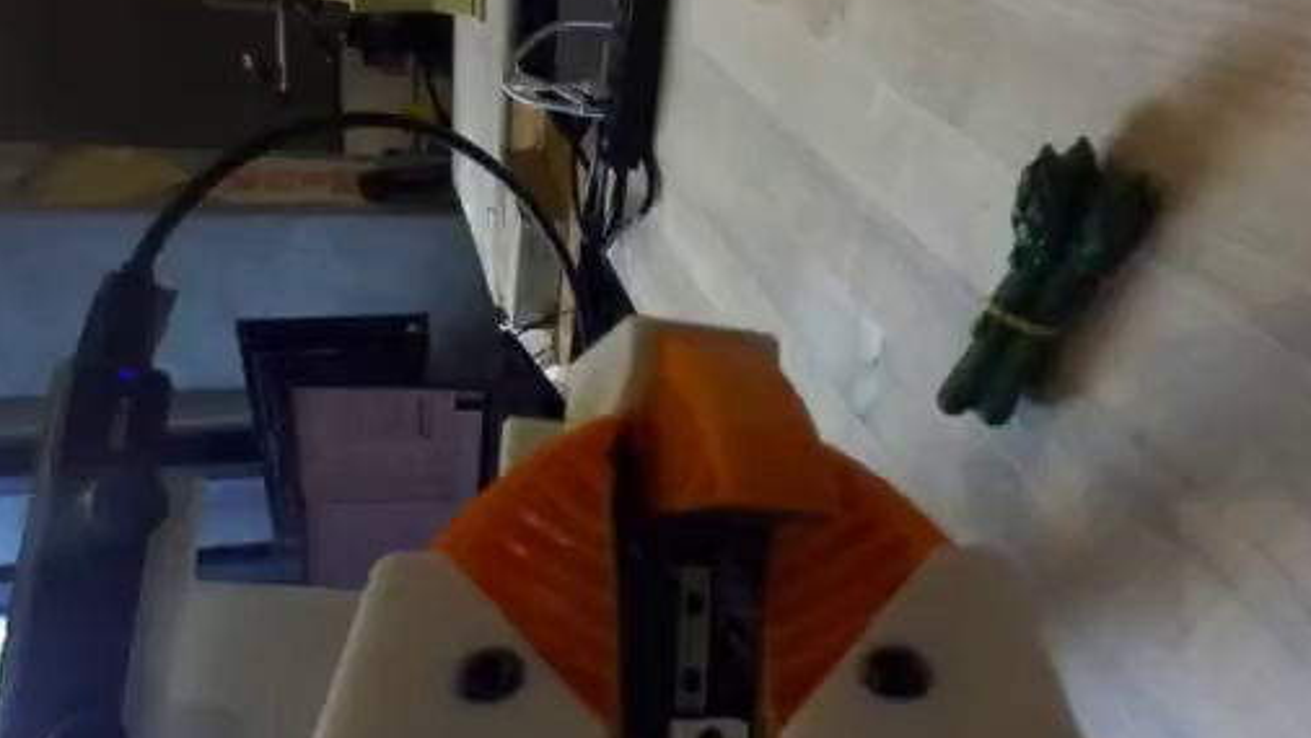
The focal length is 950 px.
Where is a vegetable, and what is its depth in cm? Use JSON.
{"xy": [1048, 275], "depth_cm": 29.0}
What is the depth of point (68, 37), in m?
3.078
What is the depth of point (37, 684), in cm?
23.5
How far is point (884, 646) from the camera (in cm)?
11.5
